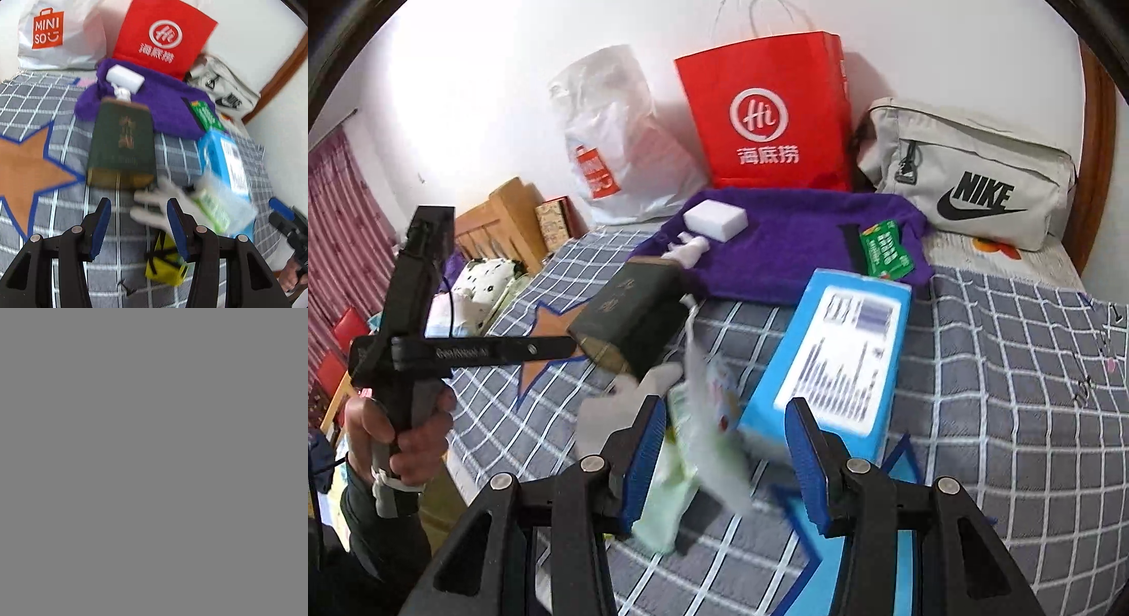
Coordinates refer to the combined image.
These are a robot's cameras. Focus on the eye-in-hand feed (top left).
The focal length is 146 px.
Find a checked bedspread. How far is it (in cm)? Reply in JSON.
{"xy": [22, 94], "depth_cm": 20.7}
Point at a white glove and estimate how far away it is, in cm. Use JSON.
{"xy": [152, 201], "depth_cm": 18.8}
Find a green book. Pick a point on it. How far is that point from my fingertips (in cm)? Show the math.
Where the fingertips would meet: at (138, 202), depth ~ 13.1 cm
Green book: at (122, 144), depth ~ 16.2 cm
Forward = object depth - fingertip depth = 16.2 - 13.1 = 3.1 cm
Right of the fingertips ~ -1.9 cm
Down from the fingertips ~ -5.7 cm
Total distance = sqrt(forward**2 + right**2 + down**2) = sqrt(3.1**2 + (-1.9)**2 + (-5.7)**2) = 6.8 cm
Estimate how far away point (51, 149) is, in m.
0.186
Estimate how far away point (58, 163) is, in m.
0.182
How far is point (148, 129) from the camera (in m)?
0.191
